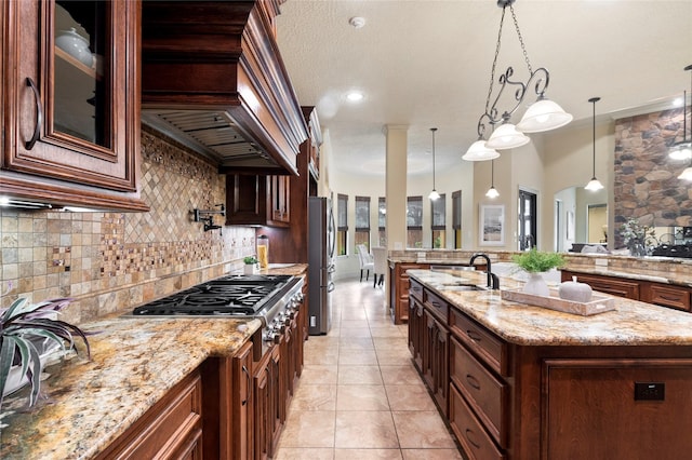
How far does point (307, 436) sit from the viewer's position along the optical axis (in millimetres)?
2084

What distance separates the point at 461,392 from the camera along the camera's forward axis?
5.95 ft

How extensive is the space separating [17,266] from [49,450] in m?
0.81

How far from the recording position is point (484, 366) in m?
1.51

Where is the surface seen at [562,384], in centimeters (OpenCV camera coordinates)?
(82, 59, 124)

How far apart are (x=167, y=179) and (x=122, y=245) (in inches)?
20.9

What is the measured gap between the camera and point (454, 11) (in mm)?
2555

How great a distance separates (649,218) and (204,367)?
7.15 m

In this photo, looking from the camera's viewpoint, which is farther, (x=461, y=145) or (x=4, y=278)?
(x=461, y=145)

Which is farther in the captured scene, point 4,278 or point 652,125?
point 652,125

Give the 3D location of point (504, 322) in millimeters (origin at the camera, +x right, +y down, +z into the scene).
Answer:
(685, 400, 1412)

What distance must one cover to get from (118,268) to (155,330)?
1.76ft

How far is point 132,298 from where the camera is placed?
1589mm

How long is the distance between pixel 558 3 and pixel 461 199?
6.10 metres

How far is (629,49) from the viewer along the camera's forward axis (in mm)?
3104

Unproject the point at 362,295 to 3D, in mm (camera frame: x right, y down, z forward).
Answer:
(354, 1384, 6906)

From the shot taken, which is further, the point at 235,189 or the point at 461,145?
the point at 461,145

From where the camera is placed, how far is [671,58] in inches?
130

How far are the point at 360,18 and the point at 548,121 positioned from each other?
1649 mm

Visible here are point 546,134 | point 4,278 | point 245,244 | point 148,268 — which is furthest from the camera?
point 546,134

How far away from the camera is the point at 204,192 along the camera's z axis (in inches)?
95.1

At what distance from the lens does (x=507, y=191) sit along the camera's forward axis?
246 inches

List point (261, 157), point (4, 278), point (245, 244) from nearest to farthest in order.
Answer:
point (4, 278), point (261, 157), point (245, 244)
